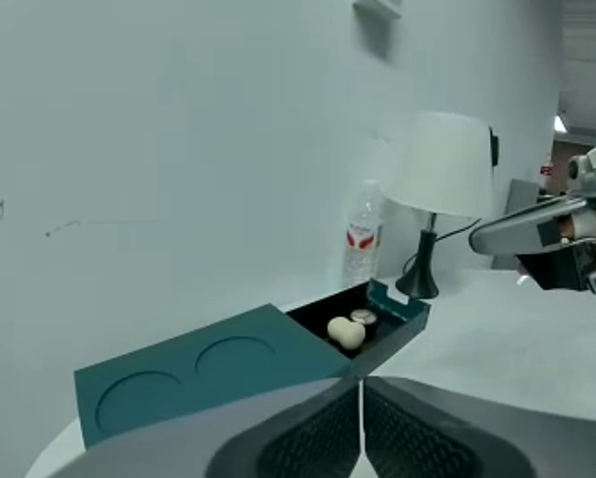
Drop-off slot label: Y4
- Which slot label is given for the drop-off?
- Slot Y4
- From where this photo was taken, how far away is the box at (188, 378)?
- Depth: 233mm.
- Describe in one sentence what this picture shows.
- A gripper's dark fingers point toward a partly open teal box holding a pale rounded object and a small round item, with a lamp and a clear bottle behind it against a white wall.
- Which would the camera see as farther away: the point at (156, 376) or the point at (244, 335)?
- The point at (244, 335) is further away.
- Compare the depth of the point at (525, 165) and the point at (441, 131); which is closer to the camera?
- Should be the point at (441, 131).
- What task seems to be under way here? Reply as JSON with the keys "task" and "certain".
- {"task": "opening or closing a box, or handling the items inside it", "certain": false}
